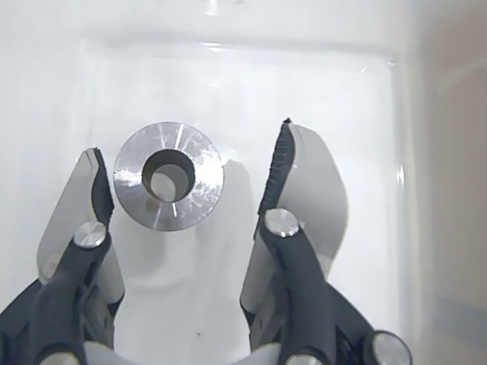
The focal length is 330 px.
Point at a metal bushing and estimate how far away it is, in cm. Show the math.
Position in the image: (169, 172)
Edges: (114, 176), (223, 176)
Size in the image = 223 - 114 = 109 px
Actual size ≈ 3.7 cm
Distance from the camera = focal length · actual size / size in the image = 330 · 3.7 / 109 = 11.2 cm
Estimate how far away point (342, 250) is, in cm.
16.5
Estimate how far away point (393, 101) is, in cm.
17.6
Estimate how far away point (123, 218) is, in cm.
16.1
